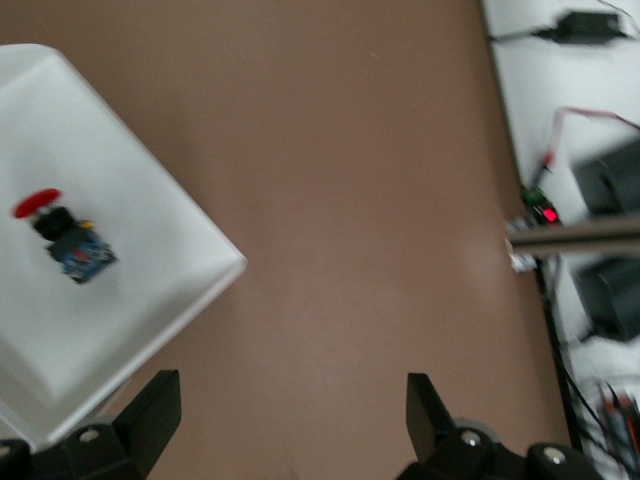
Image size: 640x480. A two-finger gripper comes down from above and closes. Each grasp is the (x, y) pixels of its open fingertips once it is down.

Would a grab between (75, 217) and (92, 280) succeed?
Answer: No

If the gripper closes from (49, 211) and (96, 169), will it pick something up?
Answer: No

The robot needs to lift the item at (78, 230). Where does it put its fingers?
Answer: [[42, 255], [99, 213]]

